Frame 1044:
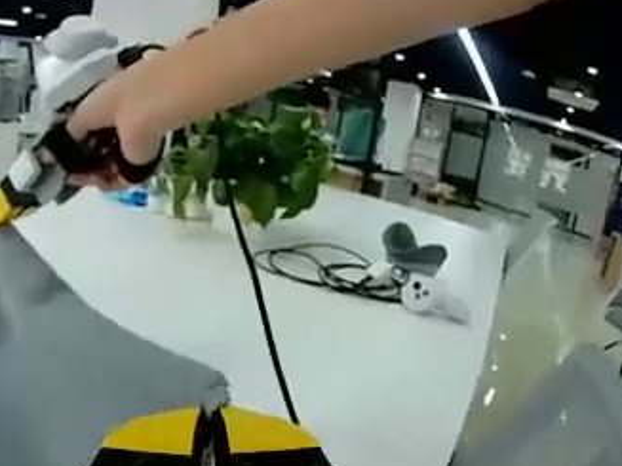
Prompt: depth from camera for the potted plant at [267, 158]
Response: 77.7 cm

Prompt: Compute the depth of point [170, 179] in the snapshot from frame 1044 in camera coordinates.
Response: 85.7 cm

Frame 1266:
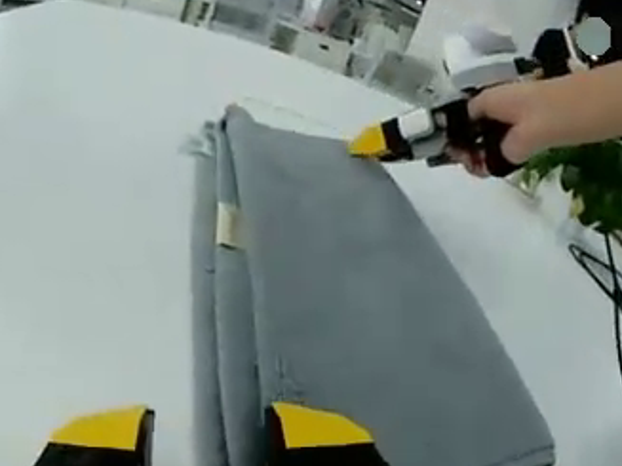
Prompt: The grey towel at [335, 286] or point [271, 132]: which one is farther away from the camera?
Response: Point [271, 132]

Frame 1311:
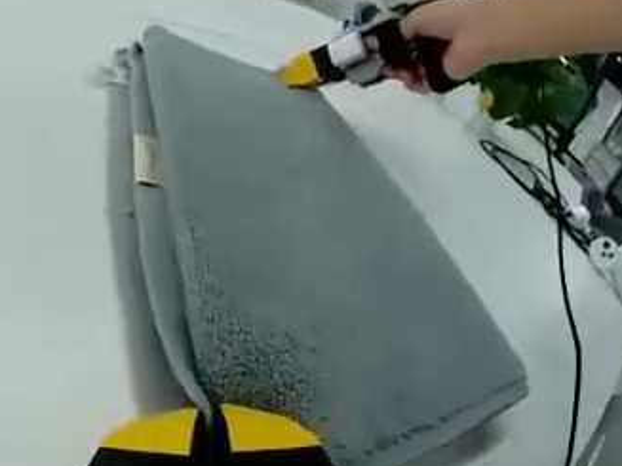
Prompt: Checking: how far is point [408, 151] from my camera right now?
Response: 43.3 cm

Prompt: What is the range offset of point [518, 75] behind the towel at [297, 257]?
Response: 49.9 cm

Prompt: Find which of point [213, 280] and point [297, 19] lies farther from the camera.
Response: Point [297, 19]

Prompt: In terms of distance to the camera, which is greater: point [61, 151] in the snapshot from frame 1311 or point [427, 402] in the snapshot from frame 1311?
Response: Point [61, 151] in the snapshot from frame 1311

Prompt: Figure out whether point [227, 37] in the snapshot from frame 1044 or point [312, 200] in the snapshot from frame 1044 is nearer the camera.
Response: Point [227, 37] in the snapshot from frame 1044

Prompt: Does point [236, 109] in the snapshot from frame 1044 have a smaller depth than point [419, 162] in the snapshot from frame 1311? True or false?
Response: False

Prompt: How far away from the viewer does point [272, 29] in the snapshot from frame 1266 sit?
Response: 256.1 cm

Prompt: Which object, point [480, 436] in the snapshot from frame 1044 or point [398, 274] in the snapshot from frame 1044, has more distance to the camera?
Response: Point [398, 274] in the snapshot from frame 1044

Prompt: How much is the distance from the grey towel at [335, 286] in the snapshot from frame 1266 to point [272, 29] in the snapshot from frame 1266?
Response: 275.9 cm

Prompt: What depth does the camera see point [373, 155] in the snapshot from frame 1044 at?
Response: 212.2 cm

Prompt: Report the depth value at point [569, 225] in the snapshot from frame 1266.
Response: 78.8 cm

